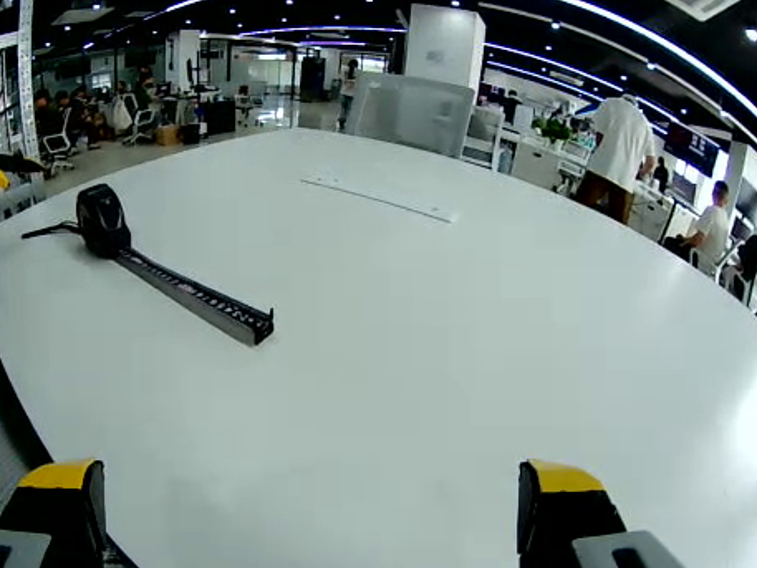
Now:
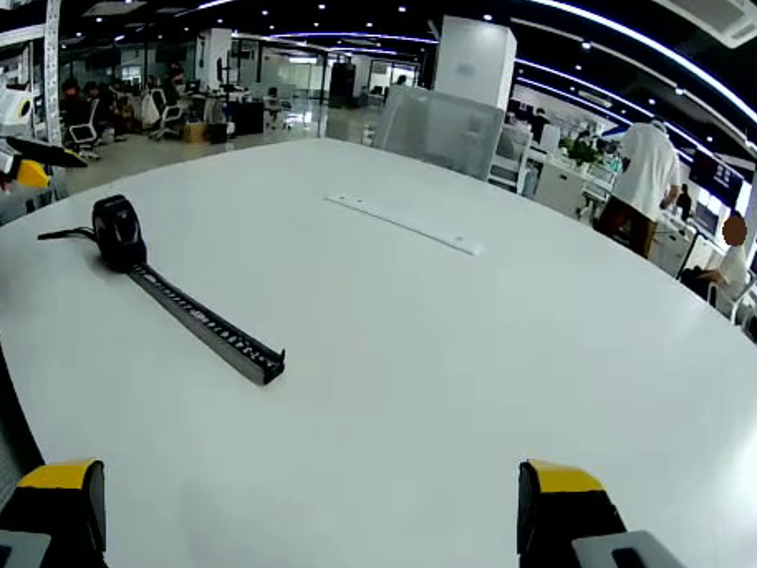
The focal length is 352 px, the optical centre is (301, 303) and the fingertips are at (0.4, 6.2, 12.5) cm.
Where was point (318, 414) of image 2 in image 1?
[310, 371]
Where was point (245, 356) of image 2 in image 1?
[235, 320]
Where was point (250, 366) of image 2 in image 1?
[241, 329]
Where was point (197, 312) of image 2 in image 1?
[185, 285]
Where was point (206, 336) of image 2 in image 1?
[194, 306]
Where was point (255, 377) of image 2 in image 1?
[245, 338]
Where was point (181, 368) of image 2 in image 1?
[170, 340]
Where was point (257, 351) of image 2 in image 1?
[246, 314]
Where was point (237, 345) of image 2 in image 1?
[226, 310]
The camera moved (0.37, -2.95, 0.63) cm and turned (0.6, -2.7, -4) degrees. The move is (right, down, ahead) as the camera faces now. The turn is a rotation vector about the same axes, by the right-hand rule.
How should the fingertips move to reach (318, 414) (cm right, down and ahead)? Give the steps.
Match in image 1: (310, 371)
Lens distortion: too large to triangulate
Depth by eye ≈ 26.4 cm
Right of the camera ≈ 1.4 cm
Down from the camera ≈ 8.7 cm
From the fingertips = (right, down, depth) − fingertips = (1.4, 8.7, 26.4) − (0.4, 6.2, 12.5) = (1.0, 2.5, 13.9) cm
Between the fingers? no
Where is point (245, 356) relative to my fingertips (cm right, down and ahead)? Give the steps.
Match in image 1: (235, 320)
Lens distortion: small
Corrected for the turn = (235, 320) rotated by (-0.6, 2.7, 4) degrees = (251, 320)
Disparity in y = 320 − 356 = -36 px
Pixels from centre = 320 − 303 = 17 px
Depth = (focal length × move down − pixels from centre × move ahead) ÷ disparity = (352 × (-2.95) − 17 × 0.63) ÷ (-36) = (-1038.4 − 10.71) ÷ (-36) = -1049.11 ÷ (-36) = 29.1 cm
Right of the camera = (x − centre x) × depth ÷ focal length = (245 − 301) × 29.1 ÷ 352 = -4.6 cm
Down from the camera = (y − centre y) × depth ÷ focal length = (356 − 303) × 29.1 ÷ 352 = 4.4 cm
From the fingertips = (right, down, depth) − fingertips = (-4.6, 4.4, 29.1) − (0.4, 6.2, 12.5) = (-5.0, -1.8, 16.6) cm
Between the fingers? no
